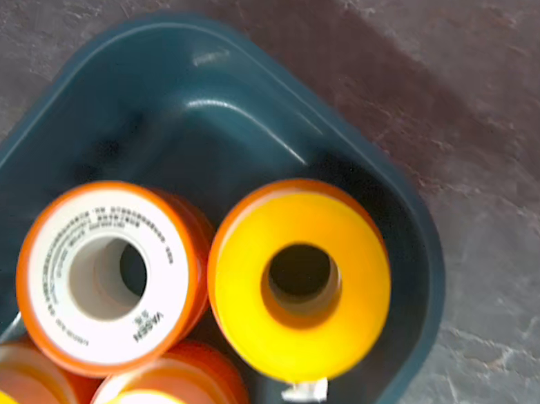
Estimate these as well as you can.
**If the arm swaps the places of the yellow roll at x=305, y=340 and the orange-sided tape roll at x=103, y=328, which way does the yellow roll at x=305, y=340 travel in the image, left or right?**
Left

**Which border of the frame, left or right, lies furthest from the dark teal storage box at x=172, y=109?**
Right

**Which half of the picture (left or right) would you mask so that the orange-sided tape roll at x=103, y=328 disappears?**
Left

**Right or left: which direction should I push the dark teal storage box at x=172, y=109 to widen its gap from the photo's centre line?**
Left

